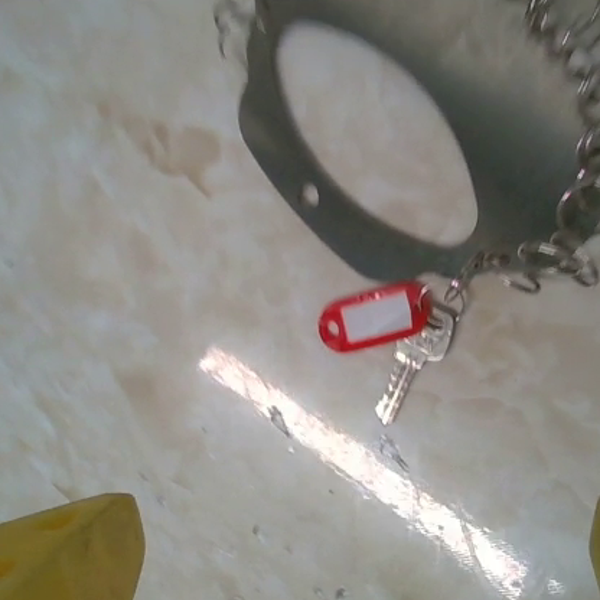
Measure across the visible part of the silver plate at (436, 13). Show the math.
True size ≈ 13.8 cm
Opposite edges: (240, 117), (577, 117)
Apparent size = 577 − 240 = 337 px
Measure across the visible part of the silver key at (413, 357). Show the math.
True size ≈ 5.1 cm
Opposite edges: (375, 408), (451, 310)
Apparent size = √((451 − 375)² + (408 − 310)²) = 124 px
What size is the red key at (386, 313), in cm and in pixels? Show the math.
True size ≈ 4.9 cm
Opposite edges: (319, 331), (430, 303)
Apparent size = √((430 − 319)² + (331 − 303)²) = 114 px
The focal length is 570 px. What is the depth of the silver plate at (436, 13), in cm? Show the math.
Distance from the camera = focal length × true size / apparent size = 570 × 13.8 / 337 = 23.3 cm
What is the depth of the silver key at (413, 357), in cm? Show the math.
Distance from the camera = focal length × true size / apparent size = 570 × 5.1 / 124 = 23.4 cm
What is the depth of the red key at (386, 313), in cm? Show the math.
Distance from the camera = focal length × true size / apparent size = 570 × 4.9 / 114 = 24.5 cm
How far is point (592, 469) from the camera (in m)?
0.206
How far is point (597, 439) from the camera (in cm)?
20.4
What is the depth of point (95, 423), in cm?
28.9
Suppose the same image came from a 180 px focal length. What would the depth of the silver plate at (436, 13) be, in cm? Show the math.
Distance from the camera = focal length × true size / apparent size = 180 × 13.8 / 337 = 7.4 cm
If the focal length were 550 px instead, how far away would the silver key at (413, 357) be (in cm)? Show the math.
Distance from the camera = focal length × true size / apparent size = 550 × 5.1 / 124 = 22.6 cm
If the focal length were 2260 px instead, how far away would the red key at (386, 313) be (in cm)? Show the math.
Distance from the camera = focal length × true size / apparent size = 2260 × 4.9 / 114 = 97.1 cm
